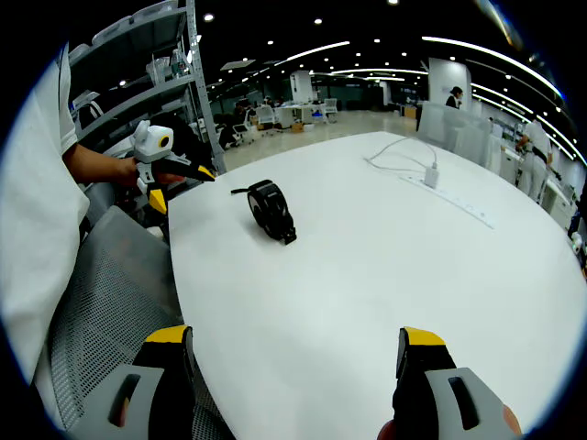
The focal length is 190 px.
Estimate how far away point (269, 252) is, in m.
0.304
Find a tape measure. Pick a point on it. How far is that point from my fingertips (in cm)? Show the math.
Where the fingertips would meet: at (301, 321), depth ~ 12.5 cm
Tape measure: at (271, 208), depth ~ 28.8 cm
Forward = object depth - fingertip depth = 28.8 - 12.5 = 16.3 cm
Right of the fingertips ~ -4.1 cm
Down from the fingertips ~ -9.9 cm
Distance = sqrt(forward**2 + right**2 + down**2) = sqrt(16.3**2 + (-4.1)**2 + (-9.9)**2) = 19.5 cm
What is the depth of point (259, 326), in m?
0.209
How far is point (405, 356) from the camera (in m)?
0.069
